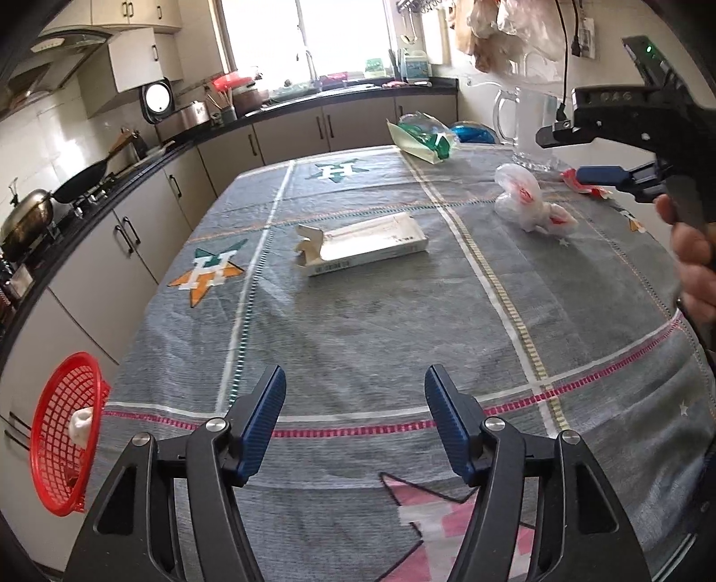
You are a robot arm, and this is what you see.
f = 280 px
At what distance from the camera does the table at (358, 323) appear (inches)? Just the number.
7.8
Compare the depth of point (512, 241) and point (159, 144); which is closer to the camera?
point (512, 241)
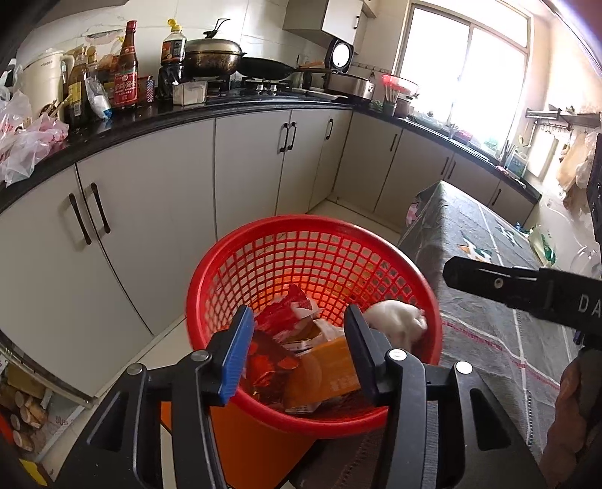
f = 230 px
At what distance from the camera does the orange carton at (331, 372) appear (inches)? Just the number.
6.6
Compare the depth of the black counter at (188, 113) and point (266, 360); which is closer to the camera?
point (266, 360)
